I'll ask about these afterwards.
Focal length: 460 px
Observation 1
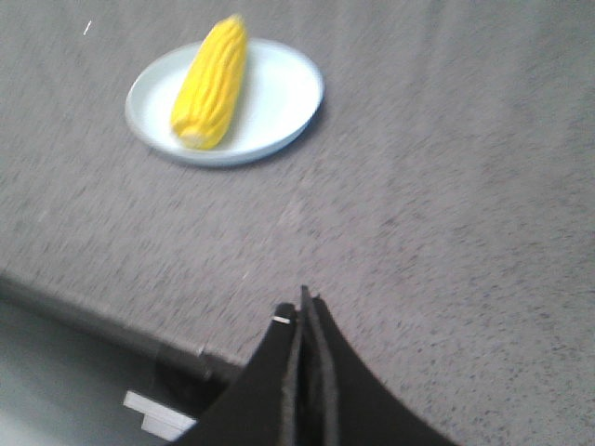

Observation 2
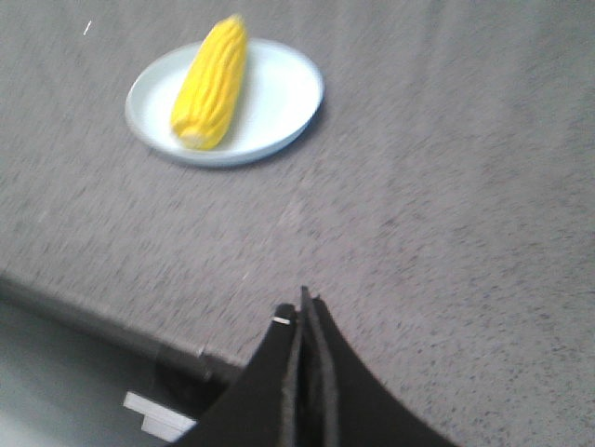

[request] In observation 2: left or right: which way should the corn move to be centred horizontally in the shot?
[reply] Right.
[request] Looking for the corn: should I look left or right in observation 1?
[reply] Left.
